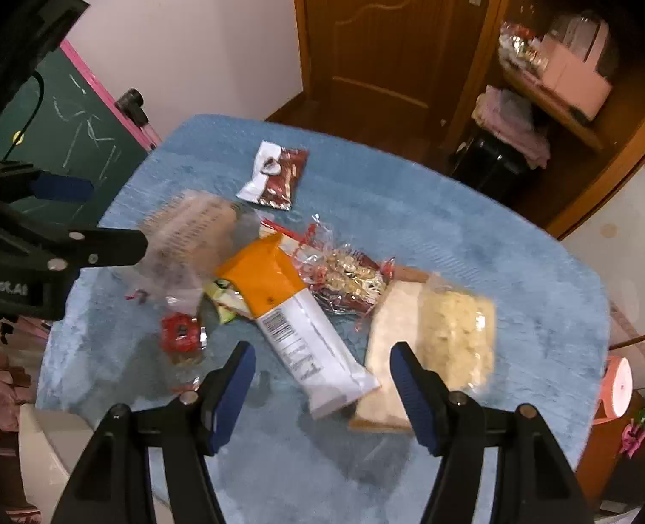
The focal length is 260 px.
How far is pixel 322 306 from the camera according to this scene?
199 mm

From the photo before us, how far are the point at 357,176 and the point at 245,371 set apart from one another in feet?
0.70

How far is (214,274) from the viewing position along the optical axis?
168 mm

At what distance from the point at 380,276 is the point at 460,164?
88.2 cm

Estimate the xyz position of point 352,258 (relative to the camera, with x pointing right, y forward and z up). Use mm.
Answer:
(22, 188, 3)

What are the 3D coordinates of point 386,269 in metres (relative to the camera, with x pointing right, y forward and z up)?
(0.048, 0.193, -0.005)

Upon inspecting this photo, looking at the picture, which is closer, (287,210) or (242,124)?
(287,210)

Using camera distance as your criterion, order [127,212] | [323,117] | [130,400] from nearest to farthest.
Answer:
[130,400]
[127,212]
[323,117]

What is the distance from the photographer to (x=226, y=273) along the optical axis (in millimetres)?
167

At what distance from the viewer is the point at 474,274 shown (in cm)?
20.5

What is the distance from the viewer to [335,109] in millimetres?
1308

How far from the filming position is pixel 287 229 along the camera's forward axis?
0.755 feet

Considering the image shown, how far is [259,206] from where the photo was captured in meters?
0.24

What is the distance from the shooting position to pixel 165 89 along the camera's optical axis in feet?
2.06

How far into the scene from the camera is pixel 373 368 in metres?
0.17

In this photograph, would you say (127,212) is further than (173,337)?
Yes

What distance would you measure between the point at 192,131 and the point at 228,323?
282 mm

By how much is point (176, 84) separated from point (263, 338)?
37.59 inches

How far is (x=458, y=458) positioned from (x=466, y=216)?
0.770 feet

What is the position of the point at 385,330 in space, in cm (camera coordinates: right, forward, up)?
(4.5, 18.0, -4.9)

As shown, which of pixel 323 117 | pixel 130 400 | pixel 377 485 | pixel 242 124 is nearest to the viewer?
pixel 377 485

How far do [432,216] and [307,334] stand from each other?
162mm

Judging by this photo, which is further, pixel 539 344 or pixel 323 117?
pixel 323 117
